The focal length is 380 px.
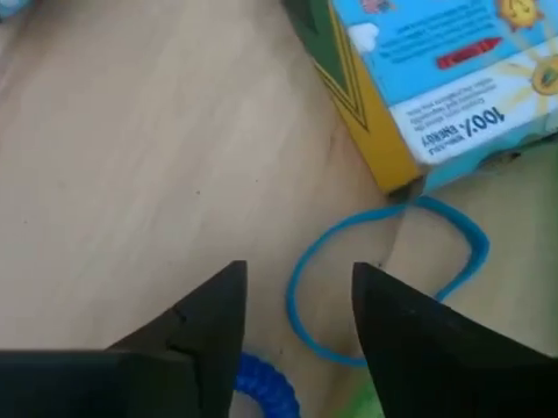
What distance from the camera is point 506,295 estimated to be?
128 millimetres

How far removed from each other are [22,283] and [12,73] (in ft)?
0.214

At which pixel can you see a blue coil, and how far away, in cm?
[265,383], 10.5 cm

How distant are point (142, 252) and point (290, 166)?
0.053 m

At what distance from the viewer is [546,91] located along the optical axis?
117 millimetres

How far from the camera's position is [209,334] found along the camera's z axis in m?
0.064

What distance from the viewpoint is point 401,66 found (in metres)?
0.110

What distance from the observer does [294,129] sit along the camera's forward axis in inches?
5.02

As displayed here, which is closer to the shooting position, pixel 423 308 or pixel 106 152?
pixel 423 308

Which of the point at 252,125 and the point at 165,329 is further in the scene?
the point at 252,125

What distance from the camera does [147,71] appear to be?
123mm

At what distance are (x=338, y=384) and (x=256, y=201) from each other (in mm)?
62

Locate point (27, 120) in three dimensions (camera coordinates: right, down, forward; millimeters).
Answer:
(-77, -27, 114)

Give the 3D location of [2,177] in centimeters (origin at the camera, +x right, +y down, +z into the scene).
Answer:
(-8.2, -1.0, 11.0)

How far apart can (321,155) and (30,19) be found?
0.104m

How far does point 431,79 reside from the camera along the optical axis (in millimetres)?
111

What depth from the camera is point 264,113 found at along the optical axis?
0.416 ft
